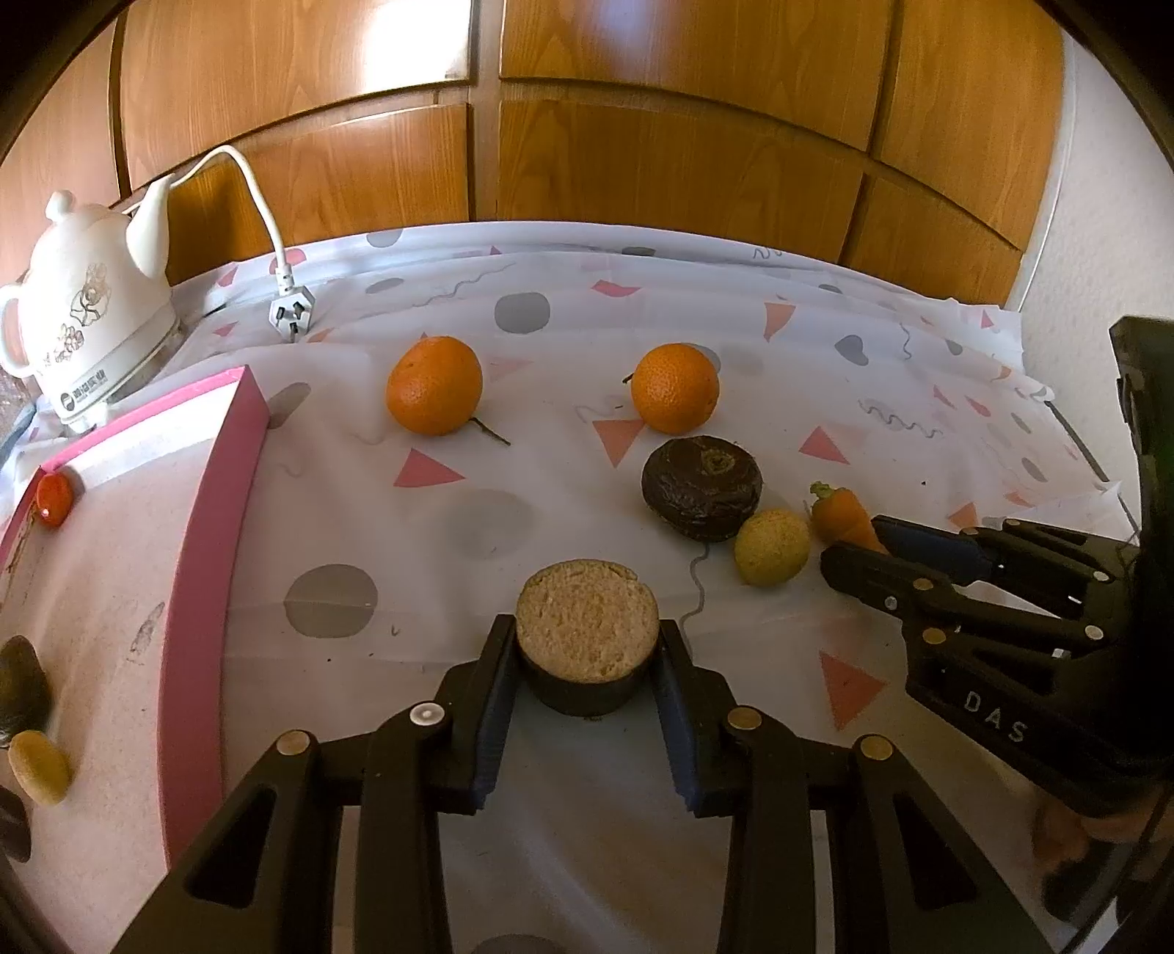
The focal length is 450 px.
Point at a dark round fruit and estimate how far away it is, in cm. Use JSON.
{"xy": [698, 481], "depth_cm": 14.4}
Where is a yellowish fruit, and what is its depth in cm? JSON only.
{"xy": [772, 544], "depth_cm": 13.2}
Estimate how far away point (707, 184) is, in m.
0.32
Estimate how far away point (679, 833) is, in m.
0.09
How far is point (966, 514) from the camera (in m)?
0.17
